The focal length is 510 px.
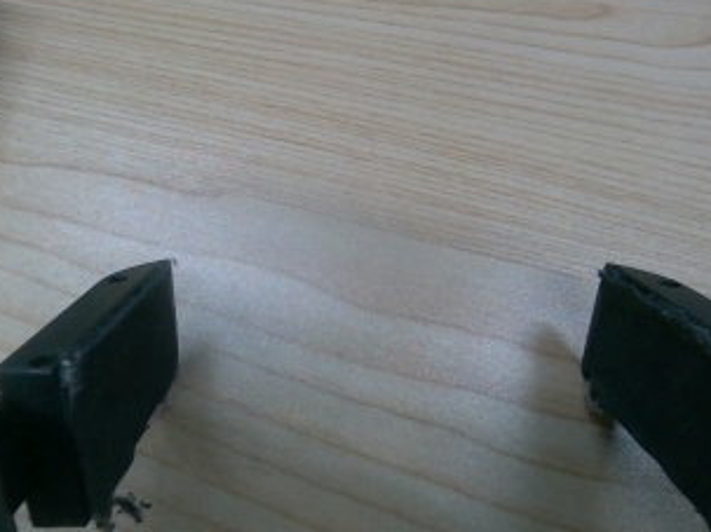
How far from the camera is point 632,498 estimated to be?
93 mm

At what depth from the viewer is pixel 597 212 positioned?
12.2 cm

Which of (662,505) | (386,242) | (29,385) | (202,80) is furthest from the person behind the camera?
(202,80)

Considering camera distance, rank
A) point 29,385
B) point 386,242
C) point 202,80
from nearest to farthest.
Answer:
1. point 29,385
2. point 386,242
3. point 202,80

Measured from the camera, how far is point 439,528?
89 millimetres

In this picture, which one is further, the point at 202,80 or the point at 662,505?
the point at 202,80

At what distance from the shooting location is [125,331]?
0.07 metres

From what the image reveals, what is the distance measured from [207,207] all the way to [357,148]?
0.04 metres

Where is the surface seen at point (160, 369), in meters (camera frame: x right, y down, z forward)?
(-0.033, 0.018, 0.085)

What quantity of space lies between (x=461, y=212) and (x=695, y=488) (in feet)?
0.23

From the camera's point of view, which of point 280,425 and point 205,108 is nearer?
point 280,425

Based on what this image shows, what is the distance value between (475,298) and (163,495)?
0.07 metres

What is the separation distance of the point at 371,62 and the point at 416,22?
0.02m

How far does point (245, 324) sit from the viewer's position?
0.10 meters

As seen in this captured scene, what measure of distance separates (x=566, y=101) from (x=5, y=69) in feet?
0.51

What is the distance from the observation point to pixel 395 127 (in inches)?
5.19

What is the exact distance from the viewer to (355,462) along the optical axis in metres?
0.09

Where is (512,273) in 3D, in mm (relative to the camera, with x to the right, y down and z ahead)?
(34, 2, 113)

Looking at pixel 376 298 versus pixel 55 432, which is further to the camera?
pixel 376 298

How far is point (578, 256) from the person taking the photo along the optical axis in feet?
0.38

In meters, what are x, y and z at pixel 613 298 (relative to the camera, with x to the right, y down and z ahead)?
(0.041, 0.005, 0.082)

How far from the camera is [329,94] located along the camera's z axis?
0.448 ft
